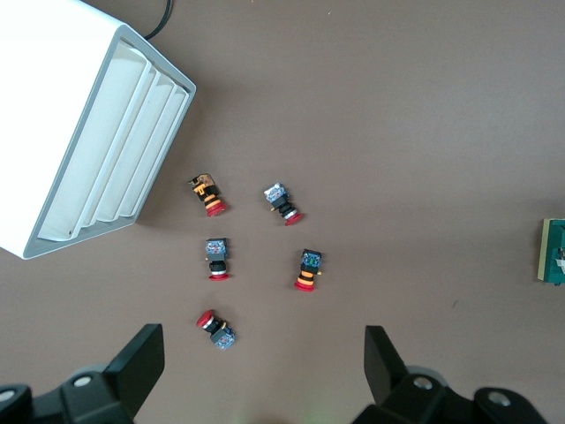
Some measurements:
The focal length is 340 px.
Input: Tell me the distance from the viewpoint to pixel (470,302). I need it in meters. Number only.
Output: 0.678
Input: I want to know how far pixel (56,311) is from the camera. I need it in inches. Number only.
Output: 27.2
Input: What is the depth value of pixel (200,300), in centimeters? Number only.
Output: 68.4
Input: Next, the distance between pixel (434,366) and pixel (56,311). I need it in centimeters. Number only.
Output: 78.1
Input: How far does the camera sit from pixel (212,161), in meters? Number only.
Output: 0.647
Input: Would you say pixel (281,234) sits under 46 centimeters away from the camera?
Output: No
